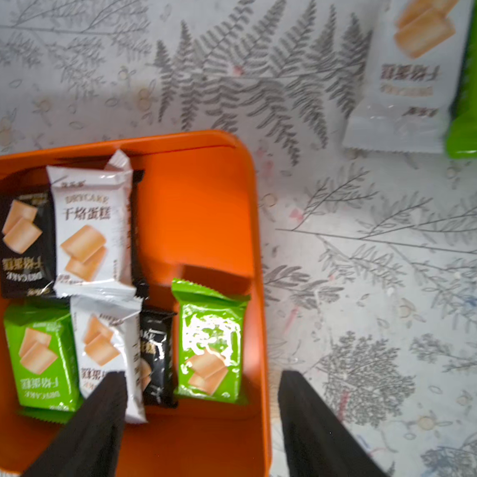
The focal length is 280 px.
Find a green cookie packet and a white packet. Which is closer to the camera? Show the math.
Green cookie packet: at (38, 328), depth ~ 19.0 cm
White packet: at (400, 119), depth ~ 15.7 cm
Comparison: 15.7 < 19.0
Closer: white packet
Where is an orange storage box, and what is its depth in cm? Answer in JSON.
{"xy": [196, 192], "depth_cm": 19.2}
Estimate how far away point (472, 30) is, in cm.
14.5
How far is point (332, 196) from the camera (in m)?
0.178
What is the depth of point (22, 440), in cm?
19.5
